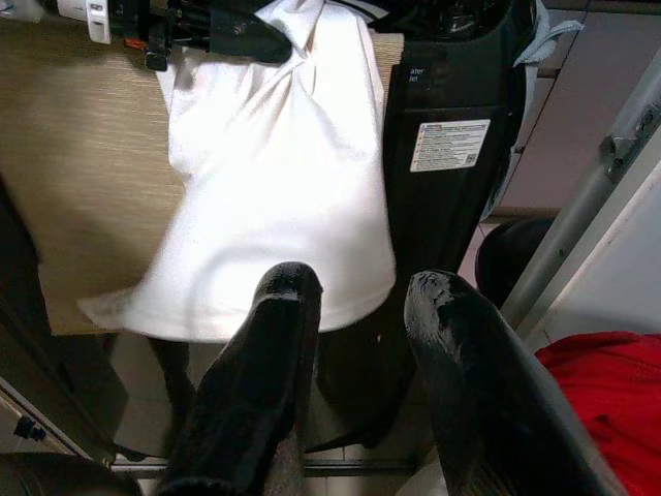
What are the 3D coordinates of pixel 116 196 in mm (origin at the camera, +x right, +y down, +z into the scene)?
(-185, -39, 358)

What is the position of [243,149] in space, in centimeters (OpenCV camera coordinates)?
(-6.1, -6.5, 29.3)

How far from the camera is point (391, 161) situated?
36.8 cm

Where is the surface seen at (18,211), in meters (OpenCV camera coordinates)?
(-0.283, -0.028, 0.375)

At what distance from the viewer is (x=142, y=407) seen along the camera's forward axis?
85.0 cm

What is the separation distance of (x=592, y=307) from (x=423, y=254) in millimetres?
165

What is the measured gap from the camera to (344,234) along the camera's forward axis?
0.310 meters

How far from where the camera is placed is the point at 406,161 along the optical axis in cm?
37.1

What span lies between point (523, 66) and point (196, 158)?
0.891 feet

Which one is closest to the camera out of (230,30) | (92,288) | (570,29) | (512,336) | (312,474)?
(512,336)

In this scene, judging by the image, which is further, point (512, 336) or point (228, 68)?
point (228, 68)

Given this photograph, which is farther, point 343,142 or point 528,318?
point 528,318

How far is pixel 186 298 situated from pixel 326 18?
22.7 centimetres

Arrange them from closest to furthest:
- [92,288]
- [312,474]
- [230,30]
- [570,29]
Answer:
[230,30] < [570,29] < [92,288] < [312,474]

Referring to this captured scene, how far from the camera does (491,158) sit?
39.2cm

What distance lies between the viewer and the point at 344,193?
299 mm

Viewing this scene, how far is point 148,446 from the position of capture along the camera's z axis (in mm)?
803

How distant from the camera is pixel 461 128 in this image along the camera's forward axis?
36.2cm

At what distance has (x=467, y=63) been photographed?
329 millimetres

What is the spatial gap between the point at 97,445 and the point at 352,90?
0.862 metres

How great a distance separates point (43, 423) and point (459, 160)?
0.754 meters

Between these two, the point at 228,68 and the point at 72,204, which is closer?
the point at 228,68

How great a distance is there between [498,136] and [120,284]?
389 mm
